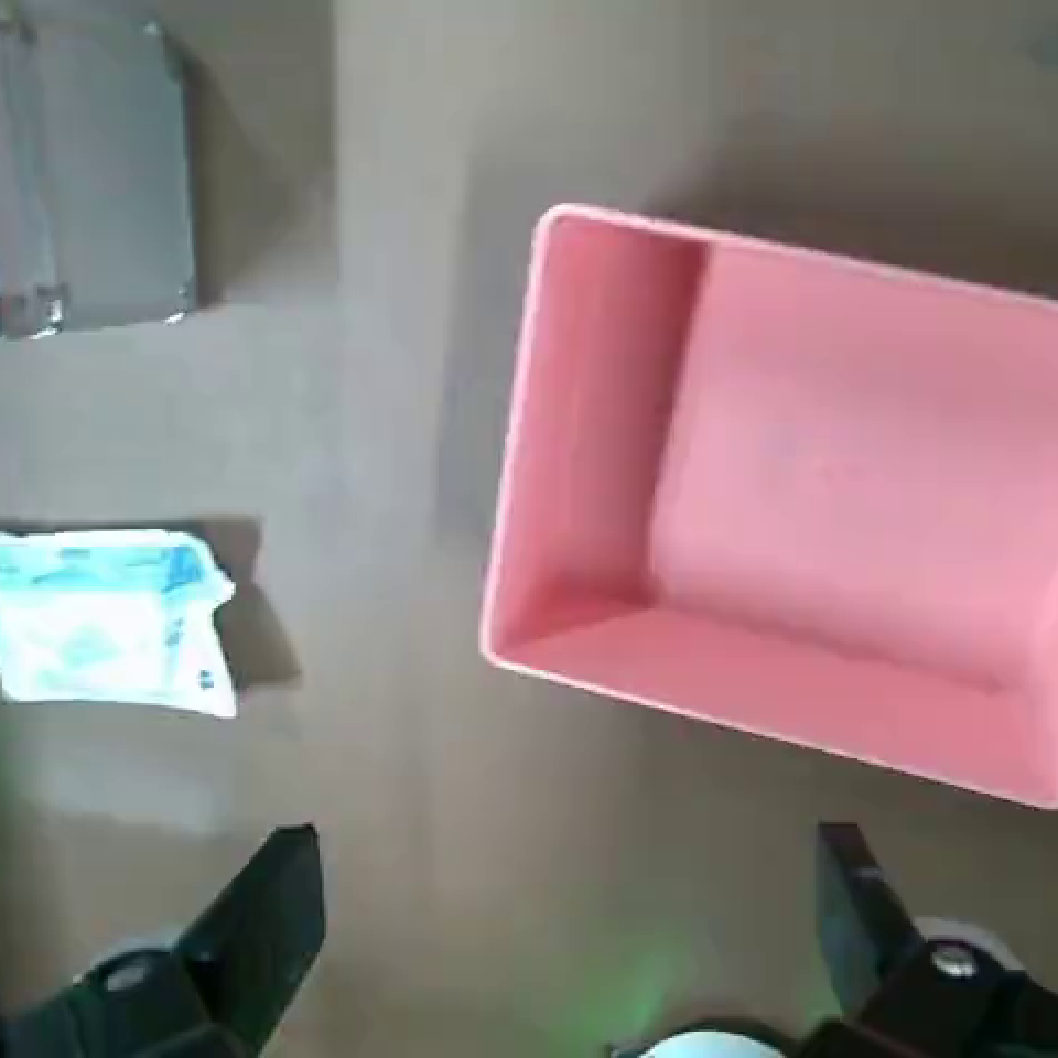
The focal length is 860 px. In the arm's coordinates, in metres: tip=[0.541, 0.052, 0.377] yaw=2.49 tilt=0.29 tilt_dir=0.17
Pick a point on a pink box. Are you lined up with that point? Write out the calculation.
Pink box: pixel (871, 512)
Where the gripper would land: (734, 428)
Offset right in the image: about 0.082 m
Offset up in the image: about -0.047 m
Image right, in the arm's axes = (cos(yaw), sin(yaw)) = (cos(2.49), sin(2.49)) = (-0.795, 0.606)
Image up, in the arm's axes = (-sin(yaw), cos(yaw)) = (-0.606, -0.795)
Move = offset right * image right + offset up * image up = 0.082 * (-0.795, 0.606) + (-0.047) * (-0.606, -0.795) = (-0.037, 0.087) m
New position = tip + move = (0.541, 0.052) + (-0.037, 0.087) = (0.504, 0.139) m
Distance to move = sqrt((-0.037)^2 + 0.087^2) = 0.095 m
Lined up (within 0.02 m)? 0.095 >= 0.02, so no
